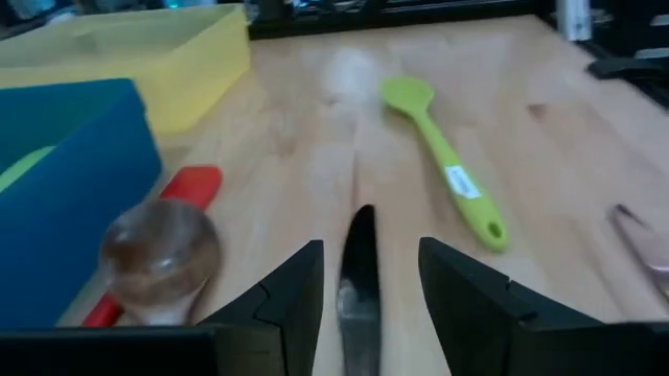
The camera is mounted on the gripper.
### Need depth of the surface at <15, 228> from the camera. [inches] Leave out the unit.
5.8

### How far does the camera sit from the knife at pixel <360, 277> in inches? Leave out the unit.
6.7

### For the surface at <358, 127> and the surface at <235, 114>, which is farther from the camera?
surface at <235, 114>

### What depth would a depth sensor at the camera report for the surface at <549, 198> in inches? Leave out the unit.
7.7

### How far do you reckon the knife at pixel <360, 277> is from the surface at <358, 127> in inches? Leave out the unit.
5.8

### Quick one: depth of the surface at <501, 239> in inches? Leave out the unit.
6.7

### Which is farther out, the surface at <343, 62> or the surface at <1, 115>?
surface at <343, 62>

